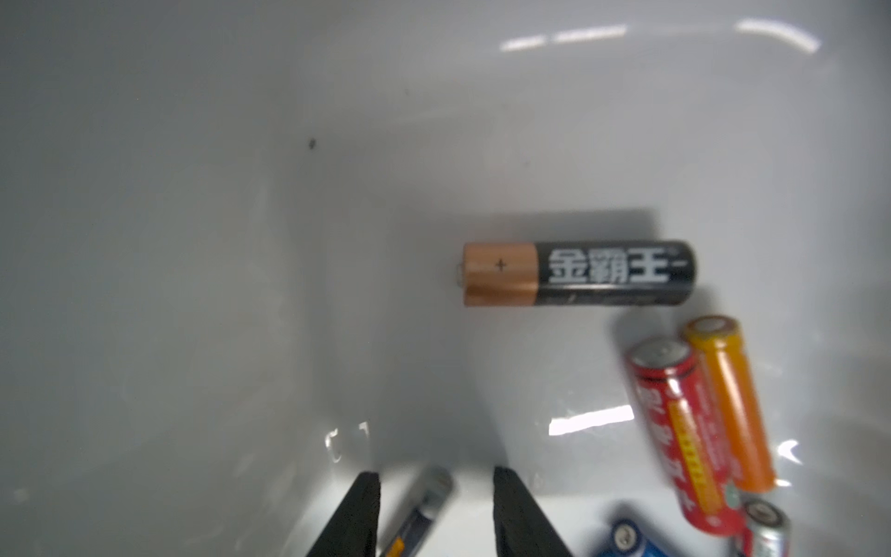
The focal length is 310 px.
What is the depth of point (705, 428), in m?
0.073
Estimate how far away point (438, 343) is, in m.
0.084
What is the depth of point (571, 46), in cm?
6.3
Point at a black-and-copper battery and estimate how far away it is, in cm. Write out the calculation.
Location: (629, 271)
Edge pixels: (459, 273), (695, 272)
Span in pixels = √((695 − 459)² + (273 − 272)²) = 236 px
Actual span ≈ 4.7 cm
Depth = focal length × actual span ÷ span in pixels = 310 × 4.7 ÷ 236 = 6.2 cm
